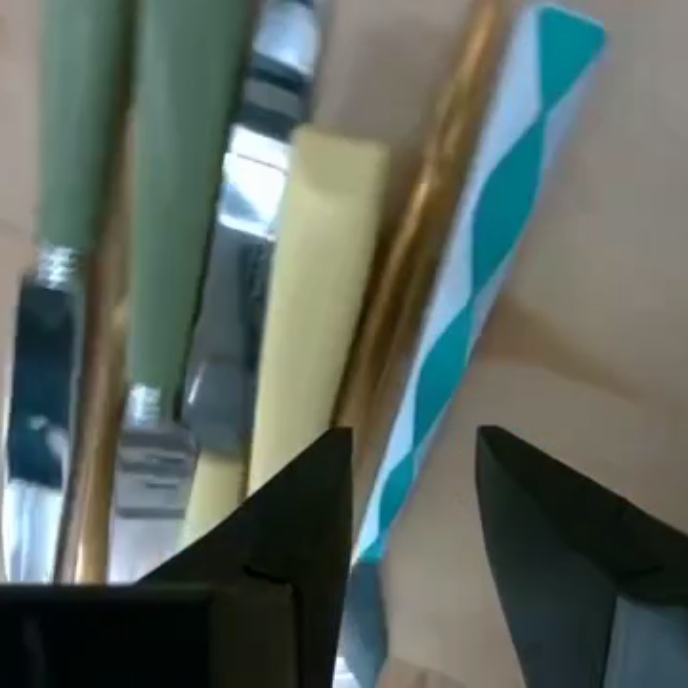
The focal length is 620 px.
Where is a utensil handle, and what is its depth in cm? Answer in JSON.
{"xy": [341, 165], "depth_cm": 10.8}
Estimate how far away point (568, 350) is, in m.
0.131
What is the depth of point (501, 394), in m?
0.136
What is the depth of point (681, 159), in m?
0.116
